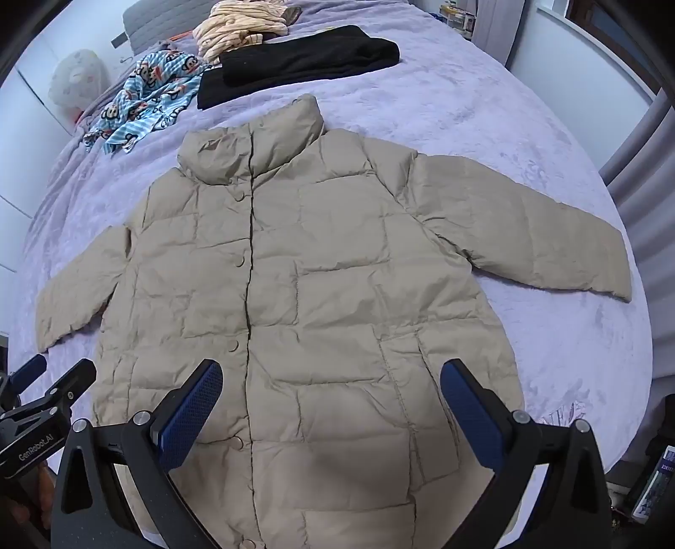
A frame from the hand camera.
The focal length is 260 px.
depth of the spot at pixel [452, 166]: 307 mm
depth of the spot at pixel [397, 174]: 314 mm
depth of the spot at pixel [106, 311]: 332 mm
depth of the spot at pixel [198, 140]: 348 mm
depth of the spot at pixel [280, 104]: 434 mm
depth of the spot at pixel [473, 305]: 256 mm
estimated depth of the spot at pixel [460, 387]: 89 mm
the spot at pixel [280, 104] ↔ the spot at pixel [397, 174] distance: 322 mm
